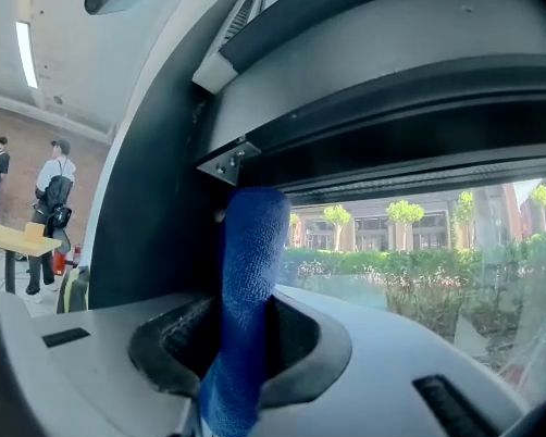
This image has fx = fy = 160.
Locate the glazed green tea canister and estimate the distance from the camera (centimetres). I can't spot any glazed green tea canister.
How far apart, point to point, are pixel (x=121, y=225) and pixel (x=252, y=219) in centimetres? 8.3 cm
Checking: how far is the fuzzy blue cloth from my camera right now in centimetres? 8.9 cm
